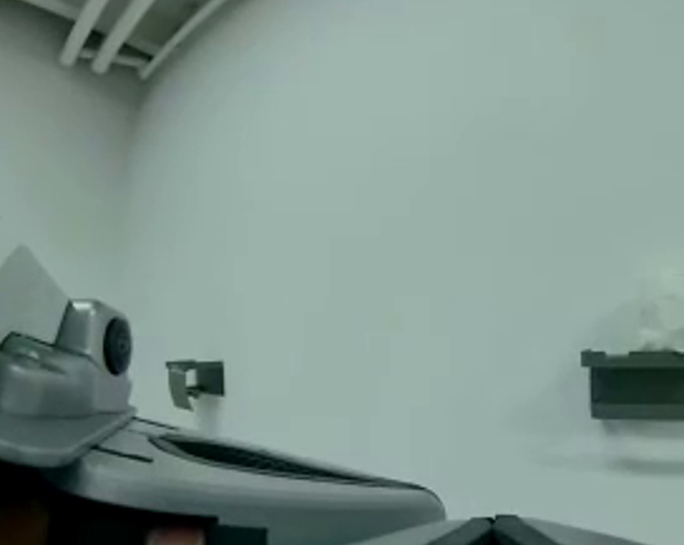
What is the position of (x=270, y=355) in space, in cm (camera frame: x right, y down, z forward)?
(-18.4, 20.2, 98.1)

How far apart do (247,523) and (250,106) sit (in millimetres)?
1329

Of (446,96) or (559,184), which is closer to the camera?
(559,184)

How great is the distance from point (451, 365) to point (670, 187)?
462mm

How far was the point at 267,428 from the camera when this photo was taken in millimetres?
971

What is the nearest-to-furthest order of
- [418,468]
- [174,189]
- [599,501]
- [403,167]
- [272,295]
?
1. [599,501]
2. [418,468]
3. [403,167]
4. [272,295]
5. [174,189]

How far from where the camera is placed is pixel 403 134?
2.546ft

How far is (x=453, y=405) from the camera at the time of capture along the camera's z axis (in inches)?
23.94

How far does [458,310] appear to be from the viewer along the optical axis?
2.055ft

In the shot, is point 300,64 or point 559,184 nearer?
point 559,184

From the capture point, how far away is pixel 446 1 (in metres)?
0.777

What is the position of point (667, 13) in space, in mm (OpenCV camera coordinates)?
(495, -486, 438)

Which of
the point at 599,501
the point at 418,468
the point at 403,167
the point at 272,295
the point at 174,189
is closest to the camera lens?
the point at 599,501

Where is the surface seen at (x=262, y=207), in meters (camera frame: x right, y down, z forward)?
(-0.214, -0.175, 1.085)

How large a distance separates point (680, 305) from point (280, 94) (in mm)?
1142

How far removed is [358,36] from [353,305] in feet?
2.268

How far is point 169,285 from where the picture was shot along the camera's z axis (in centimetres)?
146.3

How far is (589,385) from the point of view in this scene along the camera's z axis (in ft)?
1.477

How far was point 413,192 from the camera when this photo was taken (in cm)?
73.2

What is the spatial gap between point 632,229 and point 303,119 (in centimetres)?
84.8

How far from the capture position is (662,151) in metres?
0.424

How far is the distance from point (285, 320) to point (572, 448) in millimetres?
699

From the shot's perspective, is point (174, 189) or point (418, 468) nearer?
point (418, 468)
